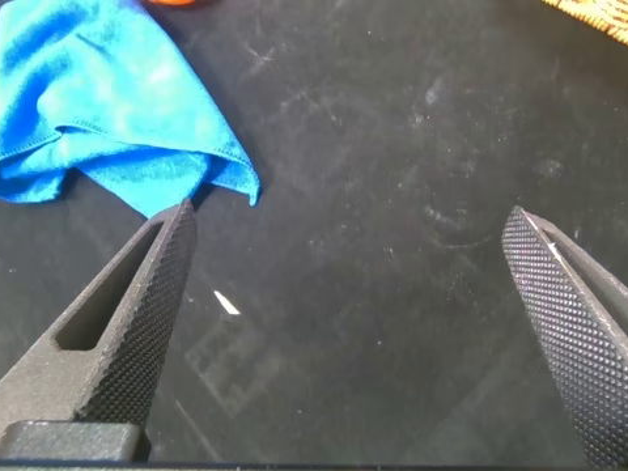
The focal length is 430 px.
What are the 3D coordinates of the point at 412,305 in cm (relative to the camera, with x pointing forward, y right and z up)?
(23.6, 5.5, -3.9)

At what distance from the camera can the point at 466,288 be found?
23.1cm

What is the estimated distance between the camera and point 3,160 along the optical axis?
0.962 ft

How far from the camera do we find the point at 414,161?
25.4 centimetres

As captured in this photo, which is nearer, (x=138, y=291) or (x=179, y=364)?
(x=138, y=291)

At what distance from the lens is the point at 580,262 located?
0.302 ft

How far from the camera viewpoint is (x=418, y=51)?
26.8cm

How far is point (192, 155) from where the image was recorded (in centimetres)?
27.6

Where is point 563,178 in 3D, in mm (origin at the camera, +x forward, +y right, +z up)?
(231, 137, 31)

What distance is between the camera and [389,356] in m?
0.233

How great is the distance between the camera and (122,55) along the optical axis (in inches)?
11.61

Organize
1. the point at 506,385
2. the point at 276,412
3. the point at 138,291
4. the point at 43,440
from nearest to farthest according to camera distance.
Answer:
1. the point at 43,440
2. the point at 138,291
3. the point at 506,385
4. the point at 276,412

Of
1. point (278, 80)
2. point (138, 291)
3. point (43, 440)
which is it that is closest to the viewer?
point (43, 440)

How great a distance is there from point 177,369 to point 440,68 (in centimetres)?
24.8

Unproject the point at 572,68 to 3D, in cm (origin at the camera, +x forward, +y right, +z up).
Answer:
(24.2, 14.9, 9.6)

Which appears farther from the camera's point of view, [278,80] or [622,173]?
[278,80]

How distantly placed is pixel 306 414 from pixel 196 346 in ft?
0.263

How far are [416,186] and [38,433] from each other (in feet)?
0.725

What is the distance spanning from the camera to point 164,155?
283mm

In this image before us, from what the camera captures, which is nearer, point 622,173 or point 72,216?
point 622,173

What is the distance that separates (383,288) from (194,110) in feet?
0.538

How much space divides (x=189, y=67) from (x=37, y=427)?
0.272 metres

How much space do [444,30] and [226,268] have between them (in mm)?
203
